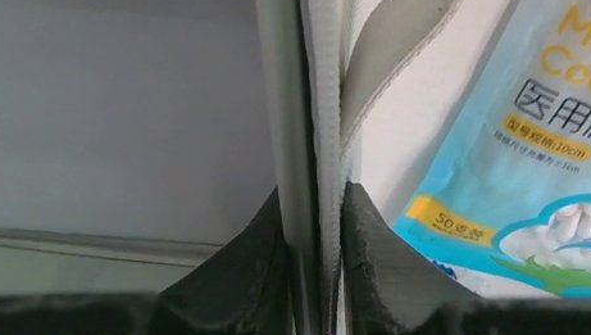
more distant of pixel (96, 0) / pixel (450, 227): Pixel (450, 227).
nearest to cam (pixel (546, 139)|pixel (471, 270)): Pixel (546, 139).
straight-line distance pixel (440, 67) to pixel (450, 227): 63 millimetres.
